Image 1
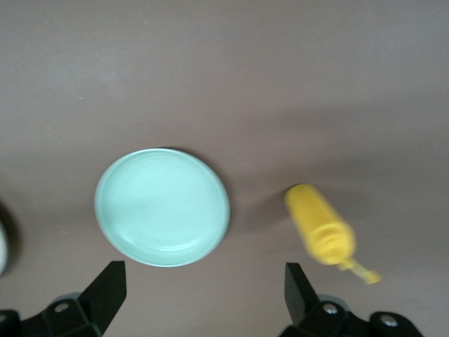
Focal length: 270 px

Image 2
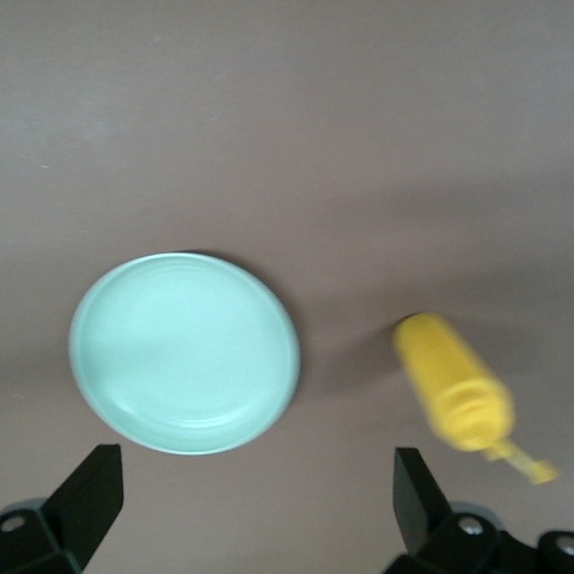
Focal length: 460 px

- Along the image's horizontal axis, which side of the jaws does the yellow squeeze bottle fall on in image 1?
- right
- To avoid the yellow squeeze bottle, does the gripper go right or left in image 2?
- left
